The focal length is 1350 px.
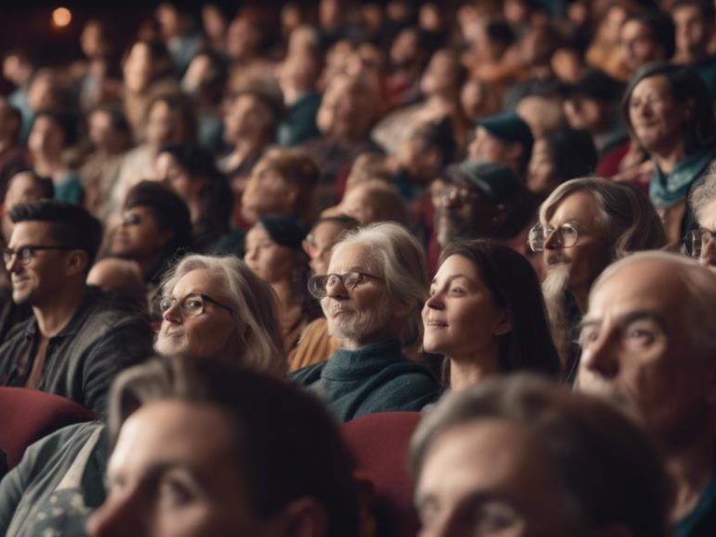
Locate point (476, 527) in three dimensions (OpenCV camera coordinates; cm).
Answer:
(11, 25, 131)

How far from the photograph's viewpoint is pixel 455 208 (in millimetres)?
3857

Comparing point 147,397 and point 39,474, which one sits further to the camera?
point 39,474

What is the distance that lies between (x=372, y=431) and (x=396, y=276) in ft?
3.25

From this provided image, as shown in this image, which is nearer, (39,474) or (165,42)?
(39,474)

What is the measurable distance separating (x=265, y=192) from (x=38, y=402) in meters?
2.09

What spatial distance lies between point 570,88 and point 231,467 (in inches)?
169

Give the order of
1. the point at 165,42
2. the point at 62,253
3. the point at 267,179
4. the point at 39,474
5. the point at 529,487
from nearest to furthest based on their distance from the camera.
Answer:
the point at 529,487 → the point at 39,474 → the point at 62,253 → the point at 267,179 → the point at 165,42

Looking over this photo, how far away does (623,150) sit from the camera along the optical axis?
459 centimetres

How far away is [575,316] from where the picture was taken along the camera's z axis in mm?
3013

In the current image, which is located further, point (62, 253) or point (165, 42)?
point (165, 42)

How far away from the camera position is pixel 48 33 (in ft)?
32.7

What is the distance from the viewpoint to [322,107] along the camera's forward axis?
5.90 m

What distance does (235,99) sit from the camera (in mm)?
5889

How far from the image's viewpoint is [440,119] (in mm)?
5512

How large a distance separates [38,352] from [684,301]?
2.33 metres

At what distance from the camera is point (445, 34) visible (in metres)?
8.04

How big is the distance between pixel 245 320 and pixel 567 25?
5.29 meters

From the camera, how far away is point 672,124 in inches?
151

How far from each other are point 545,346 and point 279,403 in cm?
121

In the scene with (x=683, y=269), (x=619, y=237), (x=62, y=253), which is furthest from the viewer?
(x=62, y=253)

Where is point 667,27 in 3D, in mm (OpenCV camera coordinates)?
(1213, -943, 5339)

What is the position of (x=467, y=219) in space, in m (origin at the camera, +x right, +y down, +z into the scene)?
(0.31, -0.14, 3.83)
